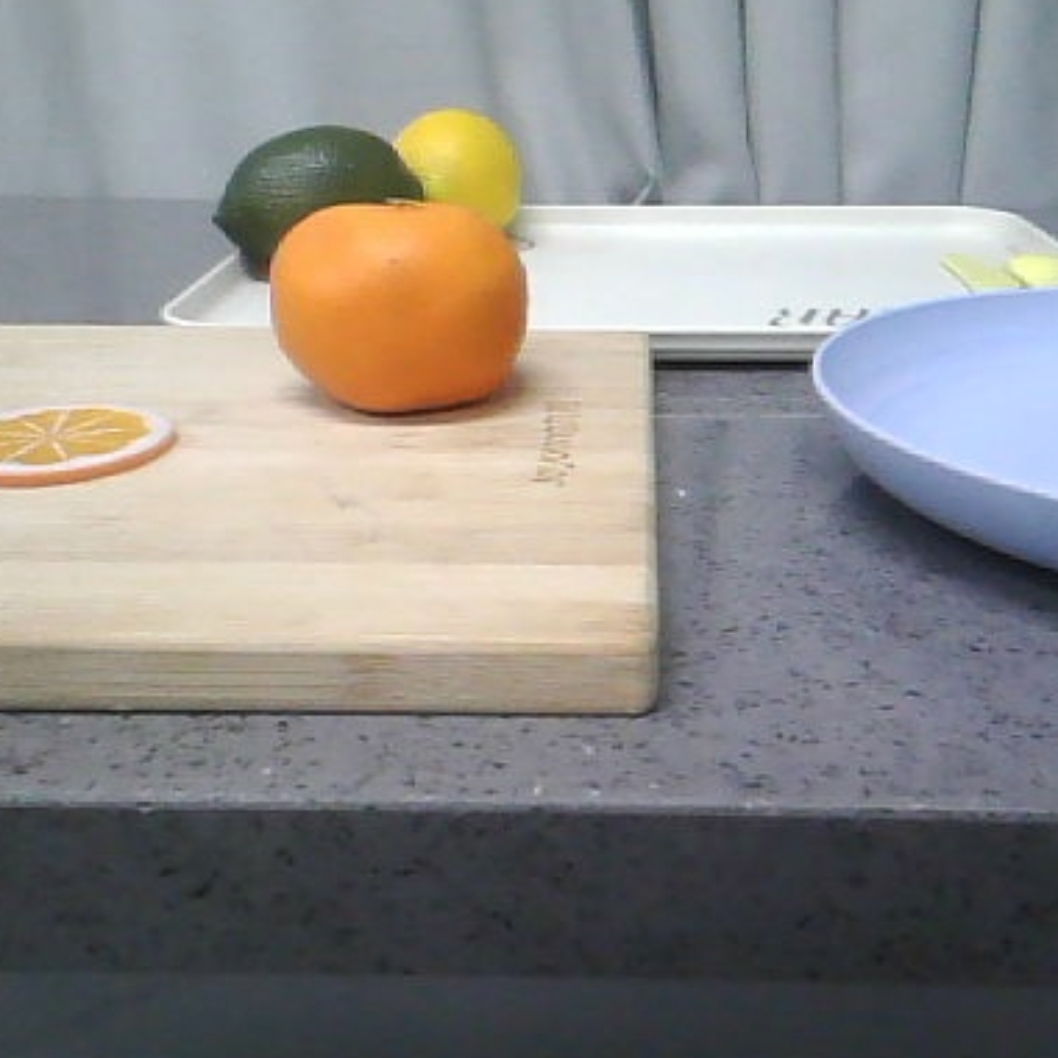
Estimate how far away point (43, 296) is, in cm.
86.2
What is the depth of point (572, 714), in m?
0.270
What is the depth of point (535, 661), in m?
0.267
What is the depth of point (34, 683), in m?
0.270
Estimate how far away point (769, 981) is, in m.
0.285
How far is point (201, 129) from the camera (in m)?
0.833
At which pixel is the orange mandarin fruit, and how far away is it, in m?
(374, 304), 0.367 m
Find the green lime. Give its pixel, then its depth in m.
(290, 174), 0.588 m
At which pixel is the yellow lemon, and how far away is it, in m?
(458, 157), 0.644 m
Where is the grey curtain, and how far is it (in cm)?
(619, 62), 79.4 cm
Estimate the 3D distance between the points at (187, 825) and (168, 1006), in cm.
6.4
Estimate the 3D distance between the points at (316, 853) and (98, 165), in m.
0.719
